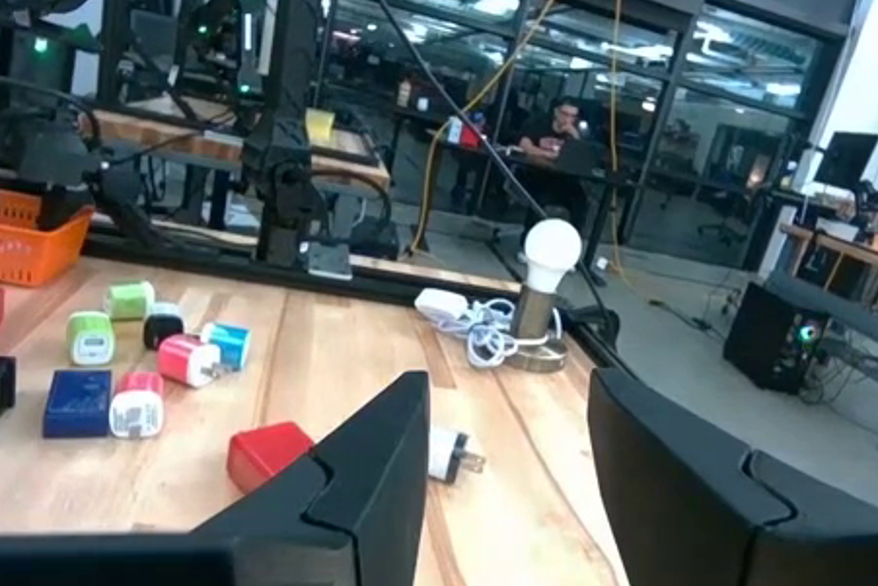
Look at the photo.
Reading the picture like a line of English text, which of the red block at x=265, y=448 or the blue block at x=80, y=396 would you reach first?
the blue block
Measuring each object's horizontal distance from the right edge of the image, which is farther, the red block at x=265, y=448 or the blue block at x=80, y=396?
the blue block
